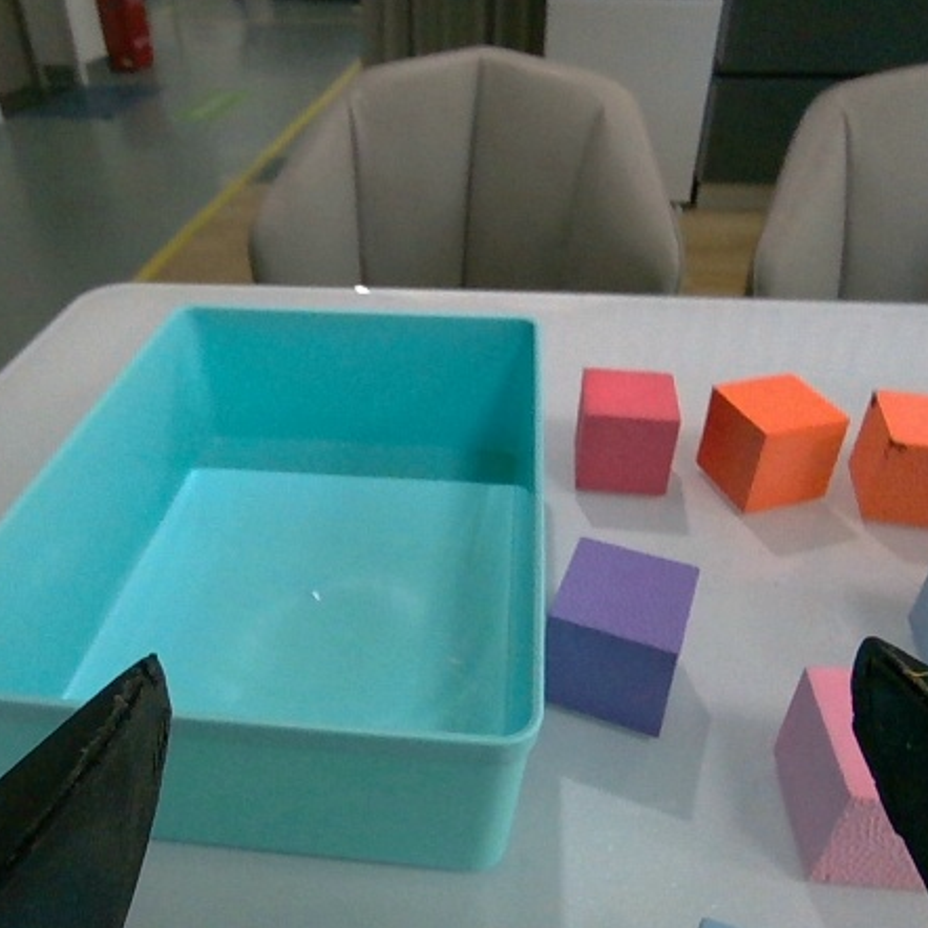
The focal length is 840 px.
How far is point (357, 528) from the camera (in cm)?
51.9
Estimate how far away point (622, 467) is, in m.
0.529
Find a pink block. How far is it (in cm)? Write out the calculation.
Position in the image: (626, 408)
Opposite edges: (623, 492), (632, 371)
Apparent size = √((632 − 623)² + (492 − 371)²) = 121 px
Physical size ≈ 7.9 cm
Distance = focal length × physical size / apparent size = 840 × 7.9 / 121 = 54.8 cm
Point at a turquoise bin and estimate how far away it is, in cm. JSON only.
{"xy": [290, 511], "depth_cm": 53.3}
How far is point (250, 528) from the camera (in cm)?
52.0
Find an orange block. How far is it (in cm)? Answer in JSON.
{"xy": [924, 460], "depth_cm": 48.1}
